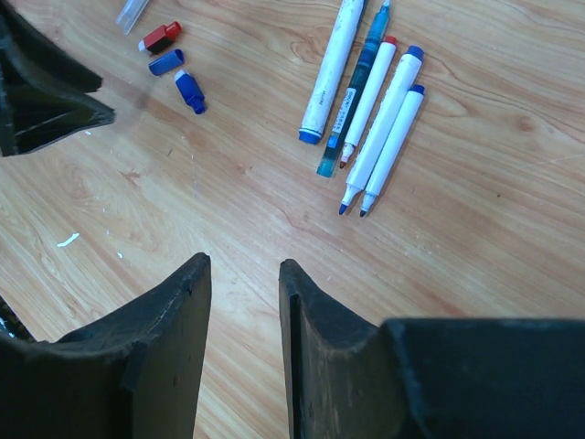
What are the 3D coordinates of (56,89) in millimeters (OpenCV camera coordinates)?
(-155, -86, 243)

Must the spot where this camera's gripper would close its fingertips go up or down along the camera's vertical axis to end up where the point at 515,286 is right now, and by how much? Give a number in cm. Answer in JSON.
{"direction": "down", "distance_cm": 2.0}

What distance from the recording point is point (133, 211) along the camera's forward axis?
13.19 inches

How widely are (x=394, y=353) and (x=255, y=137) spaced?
270 mm

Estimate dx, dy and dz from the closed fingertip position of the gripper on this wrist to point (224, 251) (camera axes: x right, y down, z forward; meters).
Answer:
(-0.034, 0.008, 0.150)

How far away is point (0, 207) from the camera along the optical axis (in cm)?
41.0

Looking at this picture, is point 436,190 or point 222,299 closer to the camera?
point 436,190

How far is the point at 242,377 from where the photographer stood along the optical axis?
28.8cm

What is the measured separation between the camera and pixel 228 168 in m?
0.300

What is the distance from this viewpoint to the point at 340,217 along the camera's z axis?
0.874 ft

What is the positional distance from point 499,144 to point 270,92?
15.5cm

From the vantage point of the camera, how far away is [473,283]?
0.773ft

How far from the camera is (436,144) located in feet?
0.807

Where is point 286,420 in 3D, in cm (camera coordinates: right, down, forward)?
(-0.5, 14.0, 27.4)

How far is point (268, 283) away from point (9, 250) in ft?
1.028

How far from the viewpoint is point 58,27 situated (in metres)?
0.385

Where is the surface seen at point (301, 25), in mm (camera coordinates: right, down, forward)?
(6, -140, 283)

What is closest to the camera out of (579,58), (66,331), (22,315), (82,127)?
(579,58)

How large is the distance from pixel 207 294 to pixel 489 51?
215mm

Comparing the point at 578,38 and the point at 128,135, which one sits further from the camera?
the point at 128,135

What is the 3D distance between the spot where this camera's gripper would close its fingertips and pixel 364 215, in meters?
0.130

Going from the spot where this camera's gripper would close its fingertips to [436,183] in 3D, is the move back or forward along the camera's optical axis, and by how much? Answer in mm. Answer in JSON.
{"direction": "forward", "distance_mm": 97}

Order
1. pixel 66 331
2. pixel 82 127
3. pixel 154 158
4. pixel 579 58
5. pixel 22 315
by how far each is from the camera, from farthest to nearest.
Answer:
1. pixel 22 315
2. pixel 66 331
3. pixel 154 158
4. pixel 82 127
5. pixel 579 58

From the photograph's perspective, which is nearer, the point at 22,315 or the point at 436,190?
the point at 436,190

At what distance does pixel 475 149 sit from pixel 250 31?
0.602ft

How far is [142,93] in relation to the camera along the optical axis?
0.337 m

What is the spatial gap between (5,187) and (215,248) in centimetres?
28.7
